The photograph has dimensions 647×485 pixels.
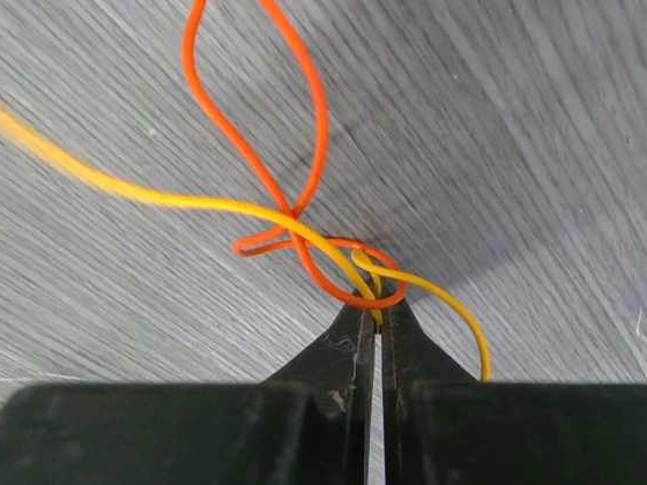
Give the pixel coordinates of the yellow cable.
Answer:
(184, 201)

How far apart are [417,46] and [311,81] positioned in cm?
2.3

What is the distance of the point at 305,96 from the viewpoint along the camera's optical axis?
111 mm

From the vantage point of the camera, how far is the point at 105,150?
124 mm

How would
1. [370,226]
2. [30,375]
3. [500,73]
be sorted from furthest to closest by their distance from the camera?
[30,375]
[370,226]
[500,73]

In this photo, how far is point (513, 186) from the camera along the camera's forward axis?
0.12m

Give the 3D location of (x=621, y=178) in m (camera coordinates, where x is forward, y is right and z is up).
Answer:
(0.118, 0.075, 0.016)

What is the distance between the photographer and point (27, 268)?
15.1 centimetres

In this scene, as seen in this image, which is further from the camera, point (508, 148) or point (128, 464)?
point (508, 148)

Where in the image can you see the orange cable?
[318,113]

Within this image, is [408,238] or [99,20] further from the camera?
[408,238]

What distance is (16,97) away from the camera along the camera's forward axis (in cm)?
11.7

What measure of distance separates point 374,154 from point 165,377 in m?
0.11

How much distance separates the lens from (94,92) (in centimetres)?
11.5

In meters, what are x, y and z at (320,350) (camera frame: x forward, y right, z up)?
(0.096, 0.000, -0.020)

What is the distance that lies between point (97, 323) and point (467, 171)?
0.400 ft

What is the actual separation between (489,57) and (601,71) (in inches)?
1.00

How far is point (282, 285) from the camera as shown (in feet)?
0.49

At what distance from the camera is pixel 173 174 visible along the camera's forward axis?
12.7 cm
